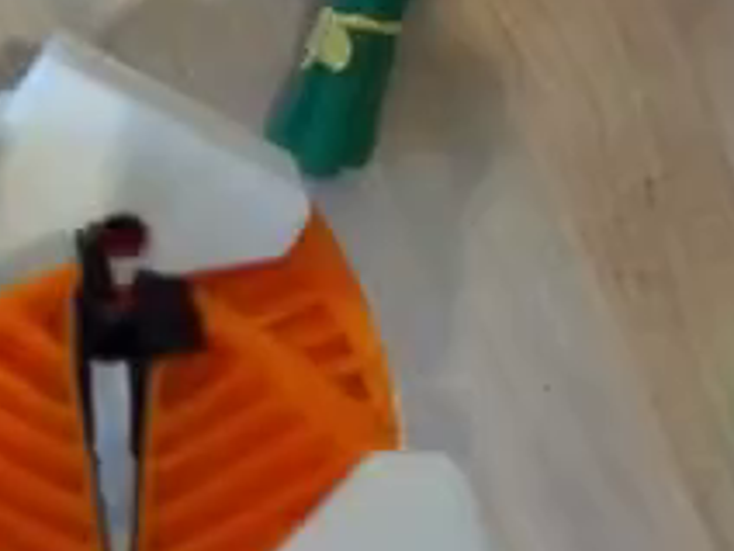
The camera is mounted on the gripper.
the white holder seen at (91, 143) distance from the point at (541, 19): 0.214 metres.
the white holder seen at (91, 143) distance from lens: 0.198 metres.
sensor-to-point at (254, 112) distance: 0.384 metres.
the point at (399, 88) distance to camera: 0.386 metres.
